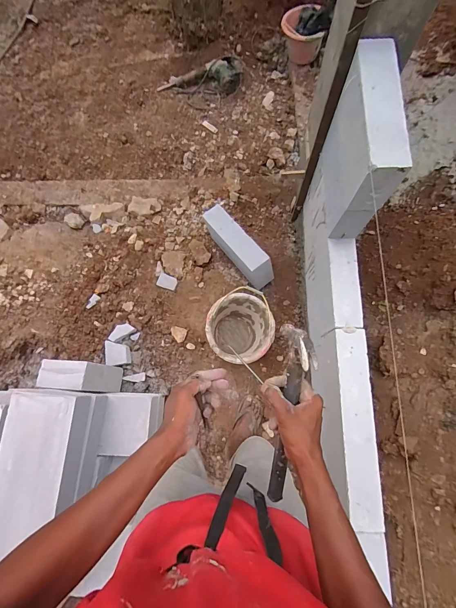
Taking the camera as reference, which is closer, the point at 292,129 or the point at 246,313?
the point at 246,313

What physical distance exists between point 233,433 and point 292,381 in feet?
3.15

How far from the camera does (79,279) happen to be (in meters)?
1.56

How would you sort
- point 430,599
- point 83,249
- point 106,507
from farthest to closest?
point 83,249 > point 430,599 > point 106,507

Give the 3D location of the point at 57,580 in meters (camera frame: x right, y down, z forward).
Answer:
(-0.190, 0.308, 0.352)

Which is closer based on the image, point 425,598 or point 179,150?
point 425,598

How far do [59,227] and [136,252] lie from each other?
43.9 cm

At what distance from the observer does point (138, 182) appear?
1836 millimetres

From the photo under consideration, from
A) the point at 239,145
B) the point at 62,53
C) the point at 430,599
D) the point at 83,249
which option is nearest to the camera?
the point at 430,599

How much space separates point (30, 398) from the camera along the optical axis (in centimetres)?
92.0

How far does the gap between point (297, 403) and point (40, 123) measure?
91.17 inches

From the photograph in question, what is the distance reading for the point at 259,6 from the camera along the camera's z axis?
6.253ft

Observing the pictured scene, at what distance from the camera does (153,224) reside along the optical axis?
173.2 centimetres

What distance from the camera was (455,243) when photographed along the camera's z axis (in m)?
1.24

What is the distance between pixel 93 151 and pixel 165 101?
0.55 m

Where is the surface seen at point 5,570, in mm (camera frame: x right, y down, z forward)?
(-236, 283, 336)

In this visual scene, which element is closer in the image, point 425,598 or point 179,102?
point 425,598

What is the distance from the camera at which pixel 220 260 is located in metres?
1.58

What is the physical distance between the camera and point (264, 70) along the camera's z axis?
2012mm

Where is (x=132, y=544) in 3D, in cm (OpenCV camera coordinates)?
(-16.2, 40.8, 53.8)

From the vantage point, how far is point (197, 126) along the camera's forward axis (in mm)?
1901

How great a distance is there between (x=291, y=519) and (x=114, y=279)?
130.7 cm

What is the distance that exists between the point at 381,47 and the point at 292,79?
1352mm
